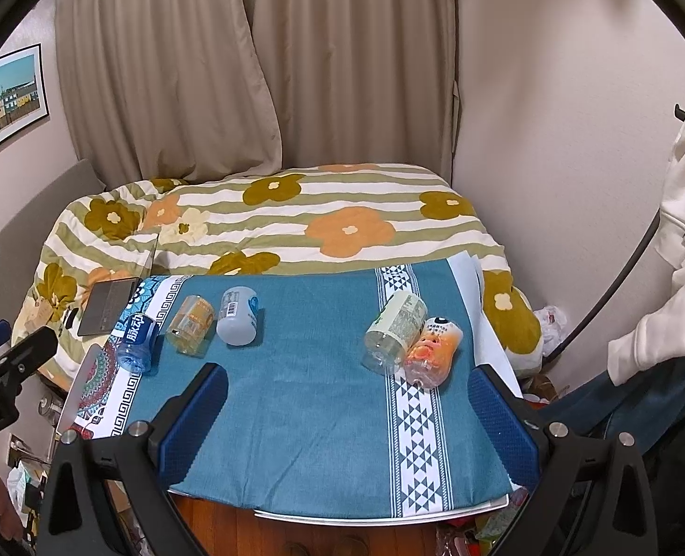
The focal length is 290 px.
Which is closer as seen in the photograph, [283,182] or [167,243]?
[167,243]

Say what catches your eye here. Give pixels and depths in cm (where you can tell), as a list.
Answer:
- blue cup [137,341]: 35.6 cm
- orange-labelled clear cup [190,318]
- orange cartoon cup [432,351]: 32.6 cm
- white cup [237,315]: 38.7 cm
- green-labelled cup [395,324]: 35.7 cm

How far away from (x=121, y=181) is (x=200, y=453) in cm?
172.8

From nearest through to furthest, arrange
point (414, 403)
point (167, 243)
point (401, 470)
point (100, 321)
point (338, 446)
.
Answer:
1. point (401, 470)
2. point (338, 446)
3. point (414, 403)
4. point (100, 321)
5. point (167, 243)

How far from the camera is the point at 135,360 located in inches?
13.63

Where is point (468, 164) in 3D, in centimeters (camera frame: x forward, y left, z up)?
(121.7, -60.2, 55.1)

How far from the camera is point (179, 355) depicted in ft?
1.32

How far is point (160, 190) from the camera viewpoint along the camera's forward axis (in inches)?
52.13

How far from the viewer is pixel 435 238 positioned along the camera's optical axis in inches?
33.85

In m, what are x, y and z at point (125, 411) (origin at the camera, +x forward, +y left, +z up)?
(0.319, 0.342, -0.205)

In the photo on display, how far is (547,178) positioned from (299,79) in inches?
45.62

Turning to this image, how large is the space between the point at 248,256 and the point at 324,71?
0.99 meters

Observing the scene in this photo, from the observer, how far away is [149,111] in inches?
42.71

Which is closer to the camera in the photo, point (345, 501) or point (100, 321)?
point (345, 501)

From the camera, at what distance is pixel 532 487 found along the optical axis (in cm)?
5.2

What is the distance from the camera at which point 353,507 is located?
0.791ft

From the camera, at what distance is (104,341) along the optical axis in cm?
62.7

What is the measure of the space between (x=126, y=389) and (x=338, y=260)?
2.112ft
